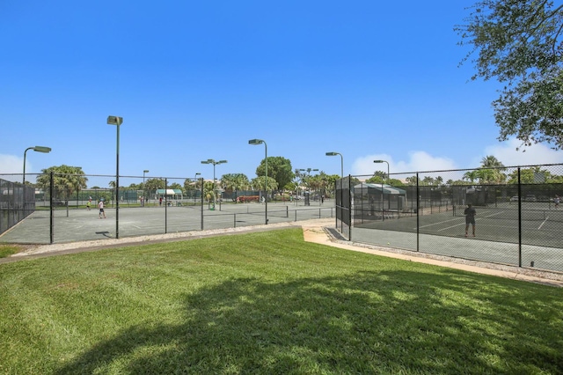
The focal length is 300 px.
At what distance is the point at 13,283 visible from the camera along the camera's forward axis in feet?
21.1

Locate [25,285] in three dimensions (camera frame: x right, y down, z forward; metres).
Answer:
(-5.38, 2.06, 6.26)

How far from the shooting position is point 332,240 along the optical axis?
14234 mm

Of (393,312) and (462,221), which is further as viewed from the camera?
(462,221)

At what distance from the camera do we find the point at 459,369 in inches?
121

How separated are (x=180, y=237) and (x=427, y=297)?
38.3 ft

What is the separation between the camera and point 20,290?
5898 mm

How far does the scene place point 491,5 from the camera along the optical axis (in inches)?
276

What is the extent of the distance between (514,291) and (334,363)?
4.84 m

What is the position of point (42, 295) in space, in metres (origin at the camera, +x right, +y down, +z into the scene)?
(-4.43, 2.00, 5.54)

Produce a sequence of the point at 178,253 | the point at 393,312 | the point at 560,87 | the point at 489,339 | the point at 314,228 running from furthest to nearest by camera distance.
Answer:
the point at 314,228 > the point at 178,253 > the point at 560,87 > the point at 393,312 > the point at 489,339

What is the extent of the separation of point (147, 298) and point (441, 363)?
461 cm

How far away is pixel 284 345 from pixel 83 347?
246 cm

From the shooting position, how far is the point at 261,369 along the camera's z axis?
3.11m

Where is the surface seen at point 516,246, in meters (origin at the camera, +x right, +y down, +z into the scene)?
(10.28, 2.55, 13.04)

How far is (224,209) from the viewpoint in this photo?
131 feet

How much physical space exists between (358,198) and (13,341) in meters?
20.1

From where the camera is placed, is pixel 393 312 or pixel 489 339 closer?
pixel 489 339

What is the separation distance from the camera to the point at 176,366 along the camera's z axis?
3.20 meters

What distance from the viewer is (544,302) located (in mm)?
5230

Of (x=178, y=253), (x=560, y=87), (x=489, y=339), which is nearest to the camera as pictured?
(x=489, y=339)

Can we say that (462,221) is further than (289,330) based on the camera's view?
Yes

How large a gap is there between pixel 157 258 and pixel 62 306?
13.4ft
